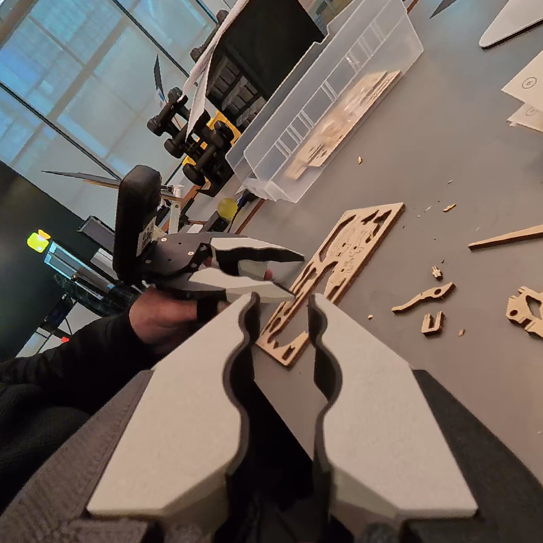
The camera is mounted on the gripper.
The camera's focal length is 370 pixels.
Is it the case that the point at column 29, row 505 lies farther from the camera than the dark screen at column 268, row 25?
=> no
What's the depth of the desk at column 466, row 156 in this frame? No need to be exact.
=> 30 cm
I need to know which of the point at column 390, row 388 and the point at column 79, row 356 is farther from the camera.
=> the point at column 79, row 356
